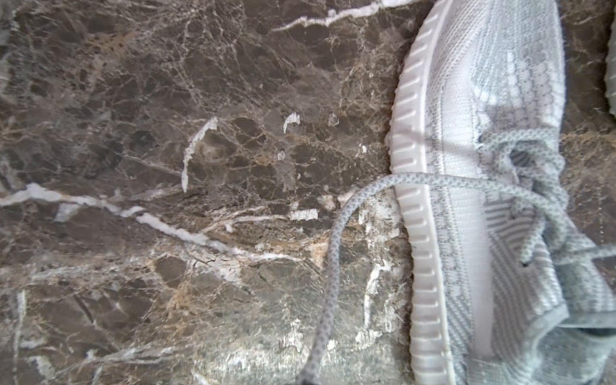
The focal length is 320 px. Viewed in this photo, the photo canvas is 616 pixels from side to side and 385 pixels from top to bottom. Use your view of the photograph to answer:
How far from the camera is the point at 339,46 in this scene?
0.627 feet

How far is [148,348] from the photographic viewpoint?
0.548 ft

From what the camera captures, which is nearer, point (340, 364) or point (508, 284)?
point (508, 284)

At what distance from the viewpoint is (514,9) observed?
17.9cm

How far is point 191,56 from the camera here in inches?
6.88

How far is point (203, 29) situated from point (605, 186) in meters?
0.281

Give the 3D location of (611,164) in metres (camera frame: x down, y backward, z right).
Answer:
(-0.018, -0.230, 0.213)

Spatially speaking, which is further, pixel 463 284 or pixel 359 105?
pixel 359 105

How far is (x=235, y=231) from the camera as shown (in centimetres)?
17.8

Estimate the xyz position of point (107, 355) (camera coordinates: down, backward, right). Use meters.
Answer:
(0.084, -0.163, -0.110)

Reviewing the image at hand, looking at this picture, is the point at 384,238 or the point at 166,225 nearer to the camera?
the point at 166,225

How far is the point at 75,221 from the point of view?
16.1cm

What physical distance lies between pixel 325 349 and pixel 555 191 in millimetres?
144

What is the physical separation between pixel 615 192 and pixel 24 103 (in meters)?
0.369

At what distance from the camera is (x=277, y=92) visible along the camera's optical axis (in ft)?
0.603

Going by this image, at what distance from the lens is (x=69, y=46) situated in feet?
0.535

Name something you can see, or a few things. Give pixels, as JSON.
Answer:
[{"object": "lace", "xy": [336, 254]}]

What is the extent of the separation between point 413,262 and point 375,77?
10.6 centimetres
